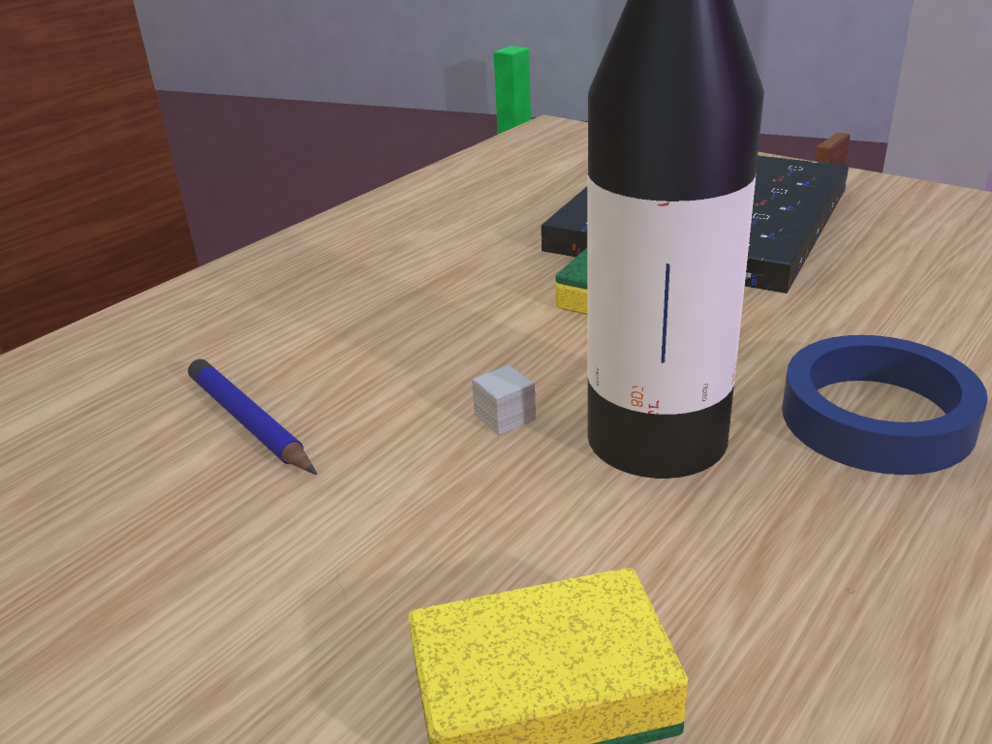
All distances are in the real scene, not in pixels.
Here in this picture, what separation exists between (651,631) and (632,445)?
13.3 cm

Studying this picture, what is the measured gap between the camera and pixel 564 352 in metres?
0.58

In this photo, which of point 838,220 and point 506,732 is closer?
point 506,732

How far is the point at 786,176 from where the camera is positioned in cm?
75.3

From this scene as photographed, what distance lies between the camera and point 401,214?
0.79 meters

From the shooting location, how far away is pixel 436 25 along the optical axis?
142.40 inches

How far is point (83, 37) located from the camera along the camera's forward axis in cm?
161.3

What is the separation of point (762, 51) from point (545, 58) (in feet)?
2.67

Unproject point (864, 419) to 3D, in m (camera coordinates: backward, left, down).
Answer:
(-0.460, -0.186, 0.024)

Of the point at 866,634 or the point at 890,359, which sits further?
the point at 890,359

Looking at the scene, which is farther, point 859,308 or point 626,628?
point 859,308

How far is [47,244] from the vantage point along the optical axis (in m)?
1.67

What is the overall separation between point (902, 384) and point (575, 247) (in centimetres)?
26.1

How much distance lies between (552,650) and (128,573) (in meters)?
0.21

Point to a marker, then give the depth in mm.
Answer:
(250, 416), 511 mm

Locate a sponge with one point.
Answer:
[549,666]

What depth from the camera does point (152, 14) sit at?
162.55 inches

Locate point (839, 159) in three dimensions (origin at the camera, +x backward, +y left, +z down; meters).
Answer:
(-2.641, -0.995, -0.616)

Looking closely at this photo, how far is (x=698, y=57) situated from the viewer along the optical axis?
0.36 m
